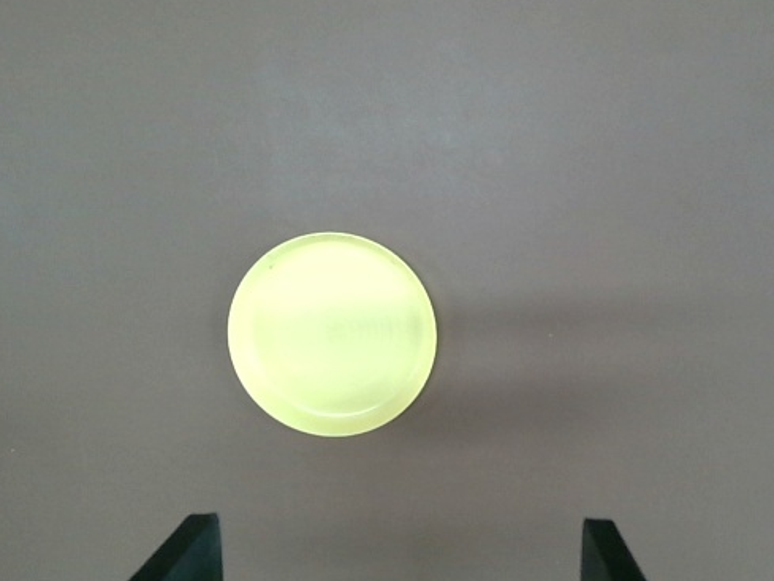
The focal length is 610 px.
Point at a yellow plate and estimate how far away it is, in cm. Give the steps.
Pixel: (333, 322)
Edges: (228, 334), (436, 334)
Apparent span = 436 − 228 = 208 px
Actual span ≈ 18.6 cm
Depth = focal length × actual span / apparent span = 610 × 18.6 / 208 = 54.5 cm
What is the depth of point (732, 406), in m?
0.576
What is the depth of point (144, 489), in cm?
58.2
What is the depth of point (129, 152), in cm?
53.6
